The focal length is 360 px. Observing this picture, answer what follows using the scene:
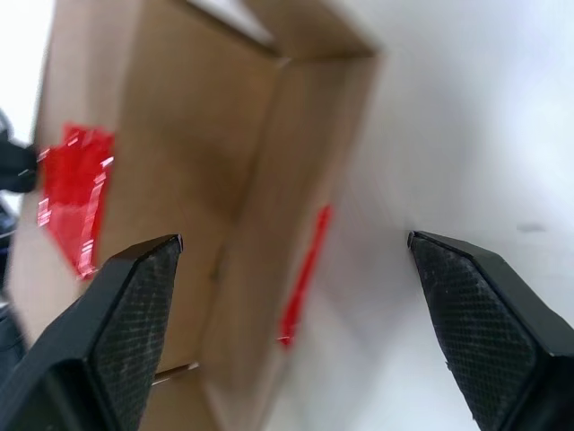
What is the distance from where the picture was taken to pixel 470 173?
91 mm

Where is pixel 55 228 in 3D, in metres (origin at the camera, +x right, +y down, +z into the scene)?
(-0.074, 0.004, 0.114)

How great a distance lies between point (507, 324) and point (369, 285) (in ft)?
0.153

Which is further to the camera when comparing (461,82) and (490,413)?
(461,82)

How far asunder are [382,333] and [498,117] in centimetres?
6.6

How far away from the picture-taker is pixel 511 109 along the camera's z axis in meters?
0.084

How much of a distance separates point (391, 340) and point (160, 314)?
0.065 meters

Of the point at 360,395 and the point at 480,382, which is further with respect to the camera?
the point at 360,395

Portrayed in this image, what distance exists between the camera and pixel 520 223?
0.277ft

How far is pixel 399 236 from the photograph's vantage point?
10.1cm

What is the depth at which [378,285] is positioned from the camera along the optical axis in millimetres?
105

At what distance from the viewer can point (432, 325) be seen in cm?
9.5

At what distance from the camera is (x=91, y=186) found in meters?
0.097

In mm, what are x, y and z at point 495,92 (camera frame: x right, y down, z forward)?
(53, -30, 86)

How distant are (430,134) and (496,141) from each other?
0.016 metres

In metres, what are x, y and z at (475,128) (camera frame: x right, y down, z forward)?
(0.050, -0.022, 0.089)

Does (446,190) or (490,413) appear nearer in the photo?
(490,413)

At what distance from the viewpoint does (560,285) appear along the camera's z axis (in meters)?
0.080

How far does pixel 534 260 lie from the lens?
0.272ft

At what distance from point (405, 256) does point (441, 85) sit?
47mm
